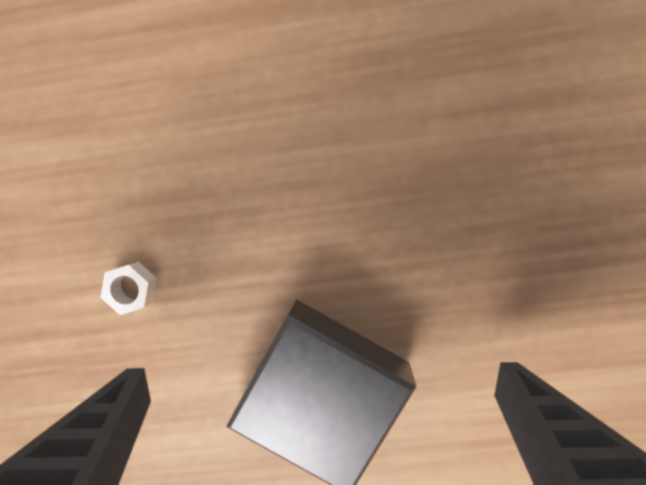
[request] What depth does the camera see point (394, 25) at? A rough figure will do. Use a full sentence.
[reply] The distance between the lens and point (394, 25) is 135 millimetres.
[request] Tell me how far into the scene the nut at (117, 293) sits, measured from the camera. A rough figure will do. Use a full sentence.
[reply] The camera sees the nut at (117, 293) at a depth of 146 millimetres.
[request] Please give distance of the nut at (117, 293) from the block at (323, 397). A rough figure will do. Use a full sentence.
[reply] In the real scene, the nut at (117, 293) and the block at (323, 397) are separated by 68 millimetres, point to point.
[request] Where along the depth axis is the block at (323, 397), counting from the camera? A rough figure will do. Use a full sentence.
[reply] The block at (323, 397) is at a depth of 128 millimetres.
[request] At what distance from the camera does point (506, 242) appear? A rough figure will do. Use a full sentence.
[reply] The estimated depth of point (506, 242) from the camera is 140 millimetres.
